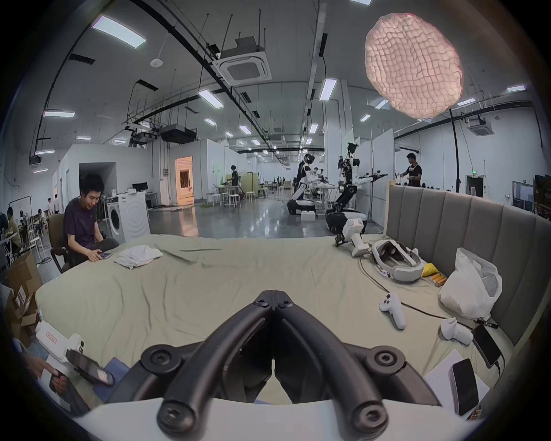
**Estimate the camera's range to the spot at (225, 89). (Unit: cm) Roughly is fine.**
about 338 cm

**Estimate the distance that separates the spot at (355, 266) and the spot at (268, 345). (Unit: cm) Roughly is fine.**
about 69 cm

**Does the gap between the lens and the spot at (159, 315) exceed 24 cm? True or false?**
true

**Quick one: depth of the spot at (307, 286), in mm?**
about 540 mm

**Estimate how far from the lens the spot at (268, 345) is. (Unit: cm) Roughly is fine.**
about 8 cm

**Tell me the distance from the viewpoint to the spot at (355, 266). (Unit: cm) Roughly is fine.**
about 65 cm

